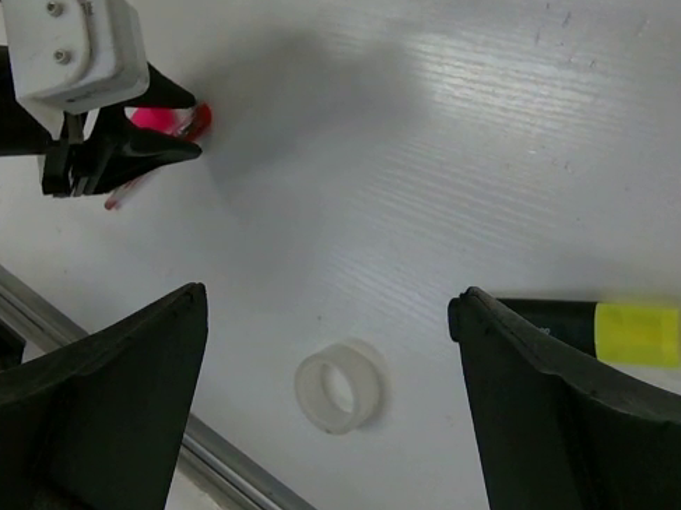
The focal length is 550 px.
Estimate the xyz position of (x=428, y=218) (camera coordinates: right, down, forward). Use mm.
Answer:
(47, -20, 295)

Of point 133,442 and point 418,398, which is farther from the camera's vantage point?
point 418,398

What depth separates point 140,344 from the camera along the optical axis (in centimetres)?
10.6

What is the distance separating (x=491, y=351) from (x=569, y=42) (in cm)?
18.3

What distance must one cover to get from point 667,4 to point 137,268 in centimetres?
40.4

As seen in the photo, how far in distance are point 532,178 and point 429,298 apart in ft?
0.283

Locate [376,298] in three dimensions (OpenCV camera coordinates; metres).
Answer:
(0.021, 0.025, 0.324)

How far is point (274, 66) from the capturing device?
33.6cm

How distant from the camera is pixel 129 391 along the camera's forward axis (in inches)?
3.96

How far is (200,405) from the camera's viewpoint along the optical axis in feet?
1.451

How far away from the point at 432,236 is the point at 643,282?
104 mm

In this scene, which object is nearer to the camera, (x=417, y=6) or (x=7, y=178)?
(x=417, y=6)

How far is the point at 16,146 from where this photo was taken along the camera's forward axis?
276mm

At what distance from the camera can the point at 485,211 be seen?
0.275 meters

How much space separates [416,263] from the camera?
0.304 meters

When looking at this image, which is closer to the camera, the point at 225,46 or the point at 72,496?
the point at 72,496

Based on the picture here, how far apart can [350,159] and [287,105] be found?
0.188 feet

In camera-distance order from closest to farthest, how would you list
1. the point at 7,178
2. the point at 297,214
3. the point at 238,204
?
the point at 297,214, the point at 238,204, the point at 7,178

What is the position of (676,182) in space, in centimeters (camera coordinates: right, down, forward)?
(14.1, -3.0, 22.4)

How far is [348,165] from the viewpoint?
31.8cm

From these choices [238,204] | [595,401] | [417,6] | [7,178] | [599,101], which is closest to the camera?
[595,401]

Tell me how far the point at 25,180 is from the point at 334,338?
1.269 feet

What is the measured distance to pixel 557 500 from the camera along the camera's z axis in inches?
3.06
